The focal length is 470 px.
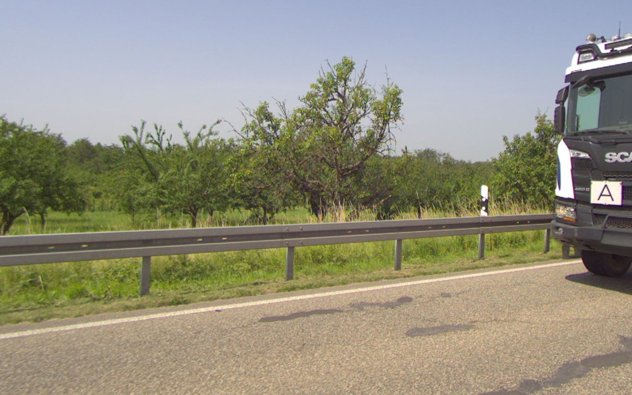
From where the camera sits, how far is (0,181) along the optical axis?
16.8m

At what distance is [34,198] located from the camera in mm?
17864

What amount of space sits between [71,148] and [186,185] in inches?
205

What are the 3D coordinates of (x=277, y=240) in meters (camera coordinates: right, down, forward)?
(-0.54, 0.57, 6.56)

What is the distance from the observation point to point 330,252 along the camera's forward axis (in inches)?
349

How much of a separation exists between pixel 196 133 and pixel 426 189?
57.5 ft

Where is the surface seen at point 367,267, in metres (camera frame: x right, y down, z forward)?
(0.88, 1.13, 7.94)

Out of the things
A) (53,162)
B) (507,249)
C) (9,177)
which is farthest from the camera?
(53,162)

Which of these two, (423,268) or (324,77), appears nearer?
(423,268)

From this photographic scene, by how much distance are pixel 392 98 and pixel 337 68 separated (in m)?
1.80

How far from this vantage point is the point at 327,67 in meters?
12.8

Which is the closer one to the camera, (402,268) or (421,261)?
(402,268)

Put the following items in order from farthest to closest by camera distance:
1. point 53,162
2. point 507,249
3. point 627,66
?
1. point 53,162
2. point 507,249
3. point 627,66

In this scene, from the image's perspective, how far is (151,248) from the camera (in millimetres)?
5671

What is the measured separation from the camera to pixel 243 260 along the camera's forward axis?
8.11 metres

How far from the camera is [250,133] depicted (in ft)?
42.3

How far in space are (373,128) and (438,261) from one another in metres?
5.23

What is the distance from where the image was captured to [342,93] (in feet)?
41.8

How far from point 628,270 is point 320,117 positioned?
26.5 ft

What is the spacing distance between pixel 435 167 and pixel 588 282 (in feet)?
199

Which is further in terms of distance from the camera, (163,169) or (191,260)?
(163,169)

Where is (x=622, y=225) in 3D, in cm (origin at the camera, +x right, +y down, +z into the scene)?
(446, 39, 683)

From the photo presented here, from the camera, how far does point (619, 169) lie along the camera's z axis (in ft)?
22.4
